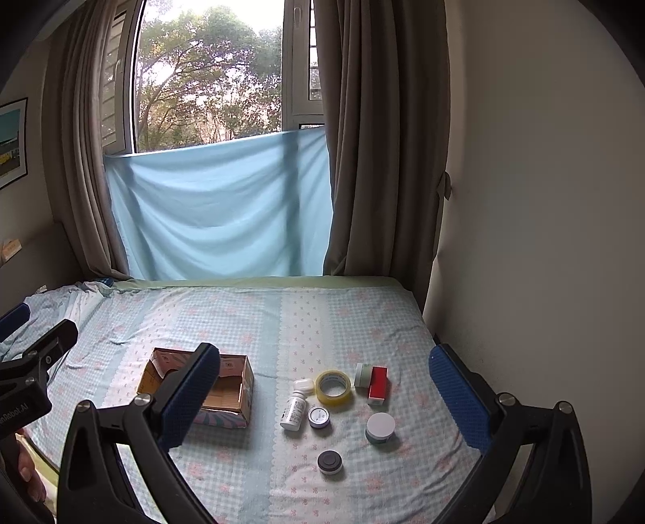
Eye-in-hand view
1. What's the depth to pixel <273, 468> (centimeters)?
44.5 centimeters.
2. Range to pixel <377, 92> (centimeters)?
68.0 centimeters.
3. How far back from the lens is pixel <517, 326> (centimeters)?
52.6 centimeters.
4. Depth to pixel <253, 202>, please. Give it in centimeters.
112.0 centimeters.
5. Which is closer: pixel <377, 157>, pixel <244, 280>?
Pixel <377, 157>.
6. i need the depth for pixel <367, 354>
Give it in centimeters.
74.0 centimeters.
